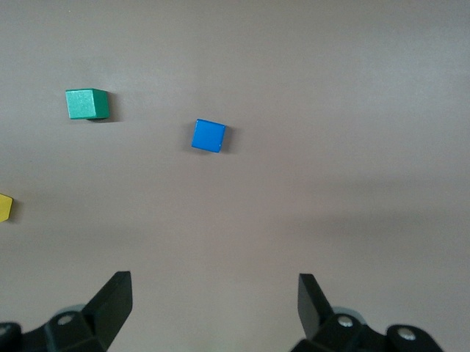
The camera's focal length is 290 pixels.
Seen from the camera, does reaching the blue block at <208, 136> from its left put the hand between the green cube at <87, 103> and the blue block at <208, 136>?

Yes.

Should a person facing the camera turn right to look at the green cube at <87, 103>?

Yes.

